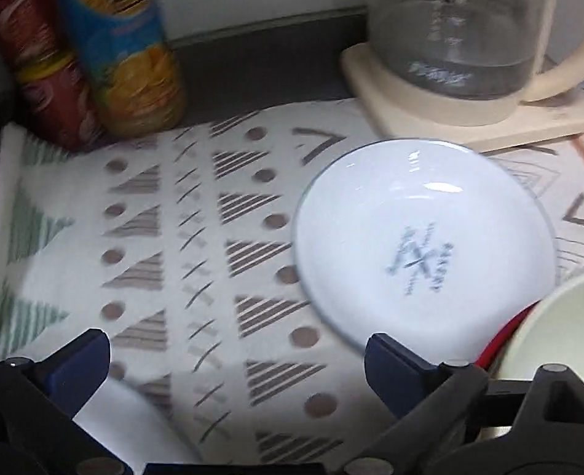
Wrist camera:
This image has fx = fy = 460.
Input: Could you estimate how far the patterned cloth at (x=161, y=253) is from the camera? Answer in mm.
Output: 316 millimeters
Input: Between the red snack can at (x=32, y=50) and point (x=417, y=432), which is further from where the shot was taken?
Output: the red snack can at (x=32, y=50)
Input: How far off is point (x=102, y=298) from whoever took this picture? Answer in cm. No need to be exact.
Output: 30 centimeters
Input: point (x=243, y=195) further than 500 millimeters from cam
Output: no
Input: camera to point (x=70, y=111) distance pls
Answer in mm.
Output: 364 millimeters
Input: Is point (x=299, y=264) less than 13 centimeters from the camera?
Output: no
